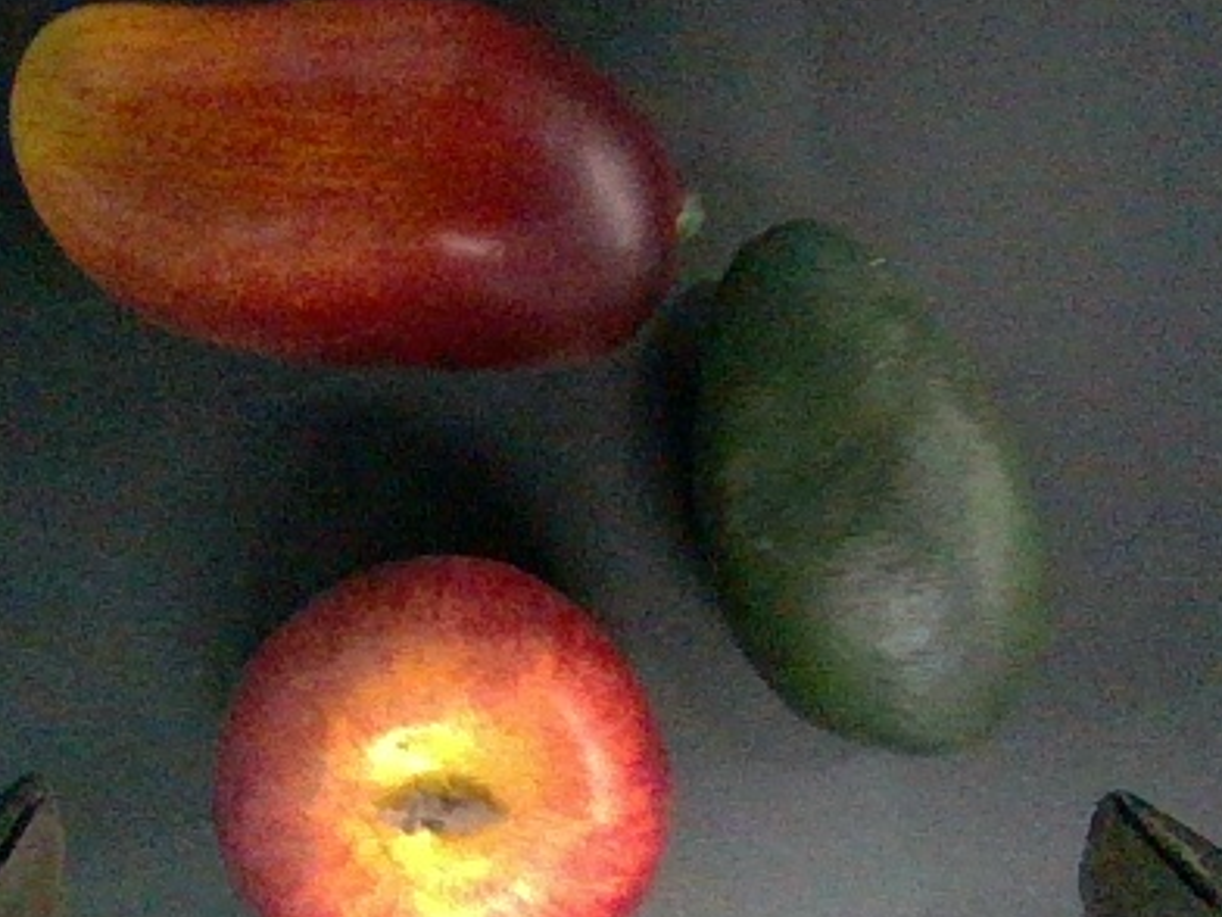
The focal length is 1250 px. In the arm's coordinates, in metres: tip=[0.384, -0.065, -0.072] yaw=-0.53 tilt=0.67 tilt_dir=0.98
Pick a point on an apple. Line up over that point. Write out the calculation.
Apple: pixel (444, 787)
Where the gripper would land: (492, 787)
Gap right in the picture ≈ -0.007 m
Gap up in the picture ≈ 0.000 m
Picture right, in the arm's axes = (cos(yaw), sin(yaw)) = (cos(-0.53), sin(-0.53)) = (0.863, -0.506)
Picture up, in the arm's axes = (-sin(yaw), cos(yaw)) = (0.506, 0.863)
Move = gap right * picture right + gap up * picture up = -0.007 * (0.863, -0.506) + 0.000 * (0.506, 0.863) = (-0.006, 0.004) m
Goal = tip + move = (0.384, -0.065) + (-0.006, 0.004) = (0.378, -0.061) m
Distance to move = sqrt((-0.006)^2 + 0.004^2) = 0.007 m
Lined up already (within 0.02 m)? 0.007 < 0.02, so yes
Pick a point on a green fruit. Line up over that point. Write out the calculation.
Green fruit: pixel (865, 485)
Where the gripper would land: (492, 787)
Gap right in the picture ≈ 0.060 m
Gap up in the picture ≈ 0.049 m
Picture right, in the arm's axes = (cos(yaw), sin(yaw)) = (cos(-0.53), sin(-0.53)) = (0.863, -0.506)
Picture up, in the arm's axes = (-sin(yaw), cos(yaw)) = (0.506, 0.863)
Move = gap right * picture right + gap up * picture up = 0.060 * (0.863, -0.506) + 0.049 * (0.506, 0.863) = (0.077, 0.012) m
Goal = tip + move = (0.384, -0.065) + (0.077, 0.012) = (0.461, -0.053) m
Distance to move = sqrt(0.077^2 + 0.012^2) = 0.078 m
Lined up already (within 0.02 m)? 0.078 >= 0.02, so no
